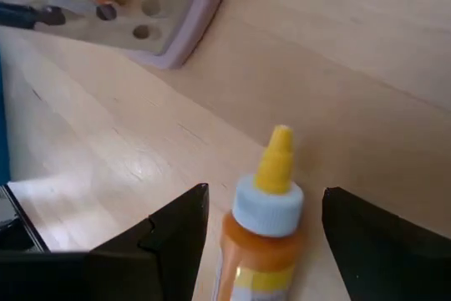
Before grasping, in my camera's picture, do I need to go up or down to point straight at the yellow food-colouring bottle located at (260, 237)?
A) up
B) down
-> B
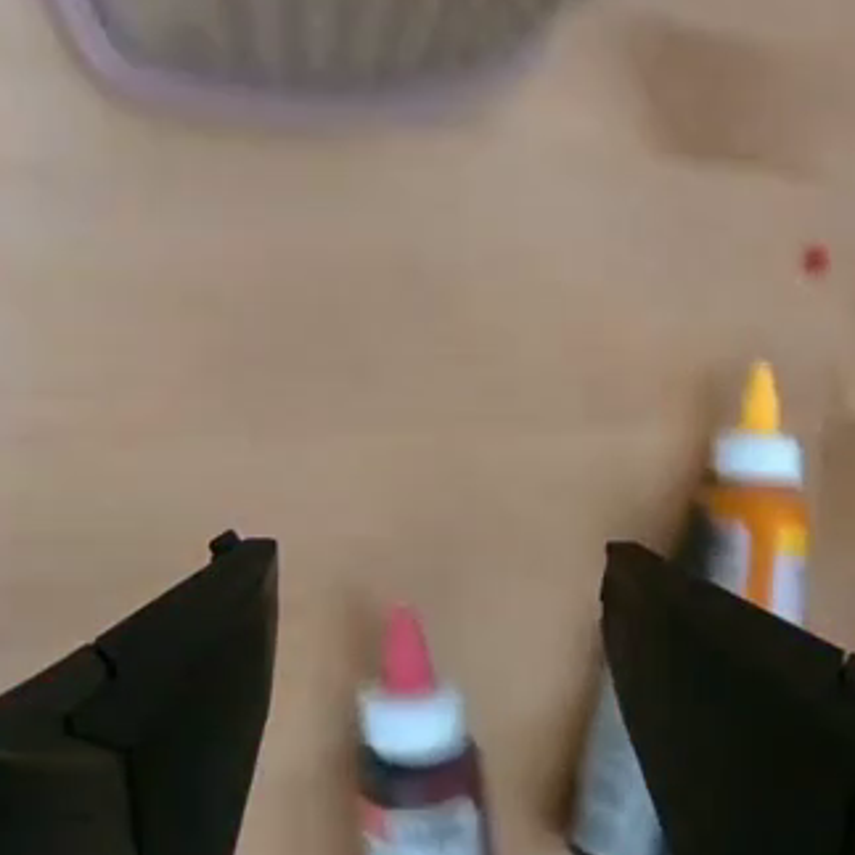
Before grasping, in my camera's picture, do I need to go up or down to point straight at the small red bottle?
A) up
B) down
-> B
